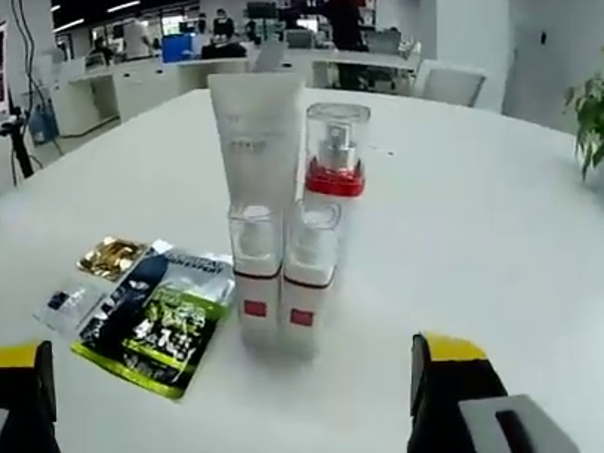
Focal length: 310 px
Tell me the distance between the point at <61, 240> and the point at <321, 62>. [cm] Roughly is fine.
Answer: Roughly 256 cm.
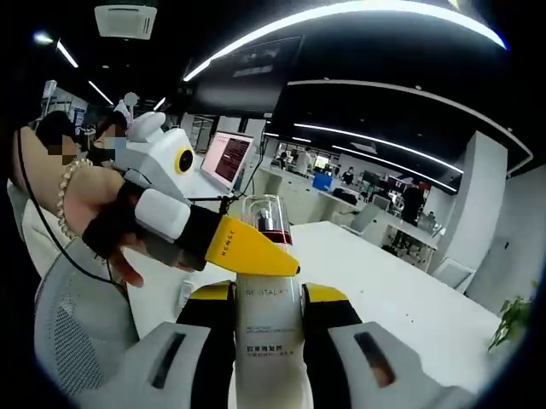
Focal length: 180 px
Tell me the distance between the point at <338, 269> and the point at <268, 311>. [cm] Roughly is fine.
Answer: Roughly 62 cm.
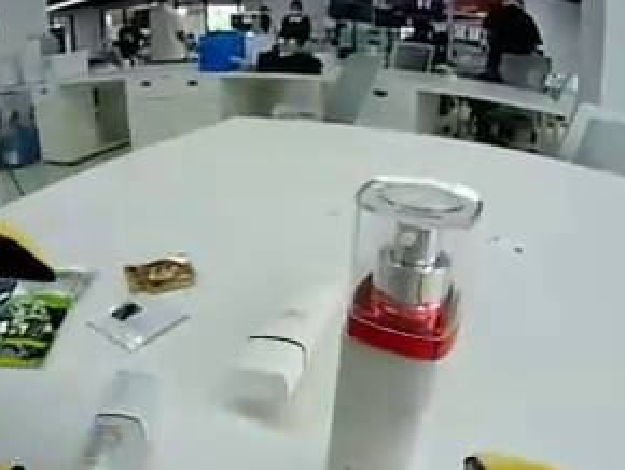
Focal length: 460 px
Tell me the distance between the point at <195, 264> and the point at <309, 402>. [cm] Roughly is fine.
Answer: Roughly 22 cm.
